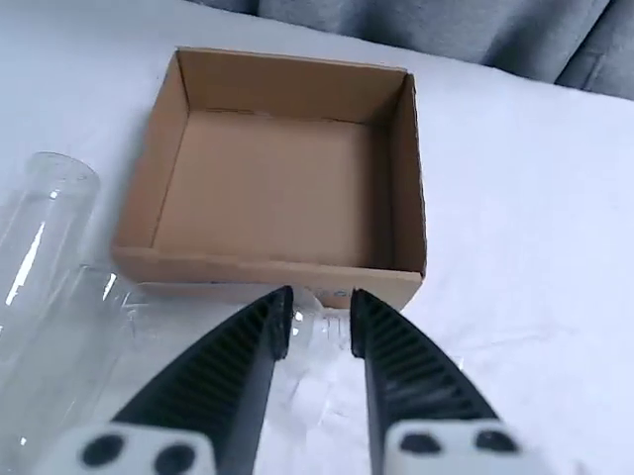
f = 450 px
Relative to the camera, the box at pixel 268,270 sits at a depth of 0.228 m.
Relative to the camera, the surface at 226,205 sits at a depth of 0.298 m.
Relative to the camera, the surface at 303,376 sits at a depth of 0.244 m.
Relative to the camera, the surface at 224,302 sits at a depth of 0.264 m.
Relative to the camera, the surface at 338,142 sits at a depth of 0.336 m.
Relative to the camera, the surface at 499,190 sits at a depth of 0.329 m.
